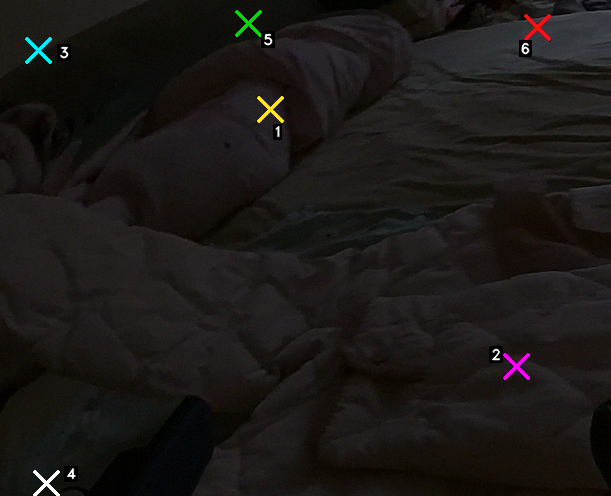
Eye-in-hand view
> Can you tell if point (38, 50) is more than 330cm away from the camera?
no
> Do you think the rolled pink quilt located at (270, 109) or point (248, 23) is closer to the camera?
the rolled pink quilt located at (270, 109)
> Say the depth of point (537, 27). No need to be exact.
121cm
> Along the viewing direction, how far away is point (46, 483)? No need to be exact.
44cm
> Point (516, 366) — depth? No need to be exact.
24cm
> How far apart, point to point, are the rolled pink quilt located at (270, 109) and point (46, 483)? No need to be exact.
75cm
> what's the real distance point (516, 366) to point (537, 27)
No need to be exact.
136cm
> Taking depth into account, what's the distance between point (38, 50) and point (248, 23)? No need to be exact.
81cm
